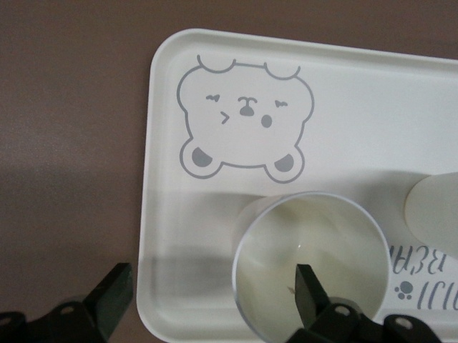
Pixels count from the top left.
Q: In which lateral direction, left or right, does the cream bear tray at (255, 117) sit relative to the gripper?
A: Right
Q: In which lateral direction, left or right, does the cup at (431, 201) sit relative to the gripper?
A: Right
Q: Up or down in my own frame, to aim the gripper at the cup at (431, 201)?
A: Up
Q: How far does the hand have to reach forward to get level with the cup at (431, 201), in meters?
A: 0.034 m
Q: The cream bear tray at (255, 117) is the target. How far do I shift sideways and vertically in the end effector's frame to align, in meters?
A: Right 0.028 m and up 0.101 m
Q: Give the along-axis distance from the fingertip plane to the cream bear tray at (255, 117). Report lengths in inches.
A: 2.1 in
